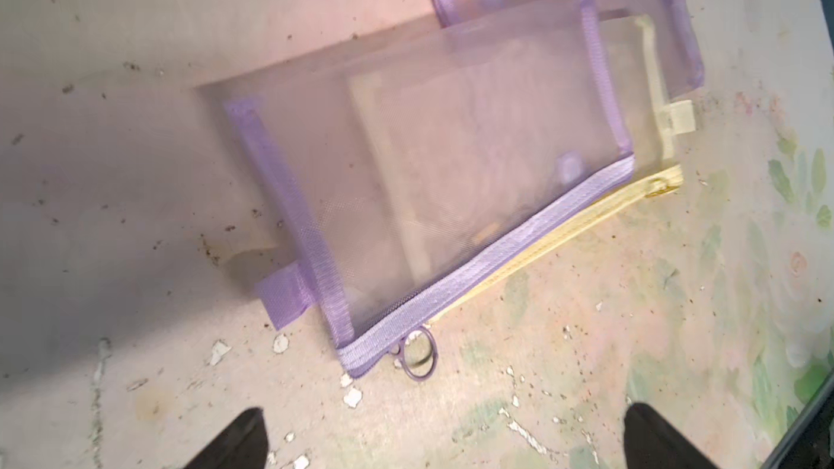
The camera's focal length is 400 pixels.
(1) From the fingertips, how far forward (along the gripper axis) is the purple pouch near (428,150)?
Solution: Ignoring sideways offset, the purple pouch near (428,150) is ahead of the fingertips along the gripper's pointing direction by 0.126 meters.
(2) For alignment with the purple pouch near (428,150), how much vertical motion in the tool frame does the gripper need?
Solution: In the tool frame, the purple pouch near (428,150)'s up/down displacement from the approach line is 0.010 meters up.
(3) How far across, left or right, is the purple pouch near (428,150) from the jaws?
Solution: Relative to the jaws, the side-to-side position of the purple pouch near (428,150) is 0.009 meters to the left.
